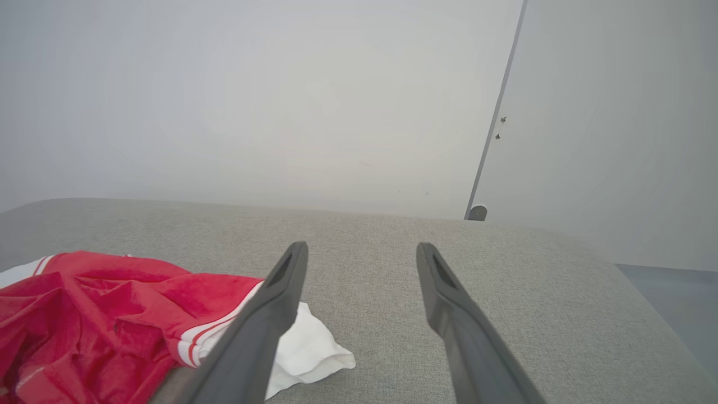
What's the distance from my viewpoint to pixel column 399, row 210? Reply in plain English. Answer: The z-distance from the camera to pixel column 399, row 210 is 66.8 centimeters.
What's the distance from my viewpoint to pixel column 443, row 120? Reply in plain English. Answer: The z-distance from the camera to pixel column 443, row 120 is 55.3 centimeters.
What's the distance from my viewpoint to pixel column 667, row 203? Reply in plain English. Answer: The z-distance from the camera to pixel column 667, row 203 is 64.6 centimeters.
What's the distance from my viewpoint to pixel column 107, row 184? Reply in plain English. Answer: The z-distance from the camera to pixel column 107, row 184 is 68.8 centimeters.
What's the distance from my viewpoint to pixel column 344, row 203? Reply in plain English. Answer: The z-distance from the camera to pixel column 344, row 203 is 66.7 centimeters.
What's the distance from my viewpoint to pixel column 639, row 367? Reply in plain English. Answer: The z-distance from the camera to pixel column 639, row 367 is 26.3 centimeters.
